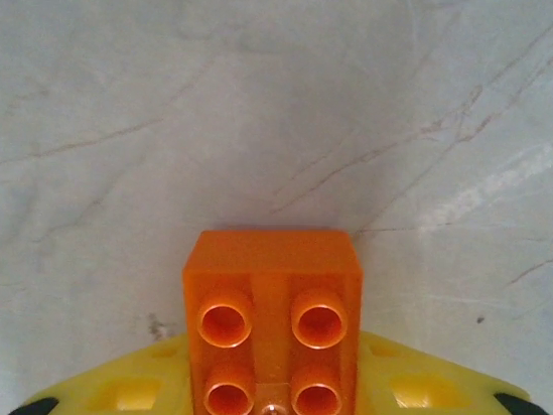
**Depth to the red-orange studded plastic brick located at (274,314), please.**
7.2 centimeters.

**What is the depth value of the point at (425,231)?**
8.7 centimeters.

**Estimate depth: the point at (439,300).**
9.2 centimeters.

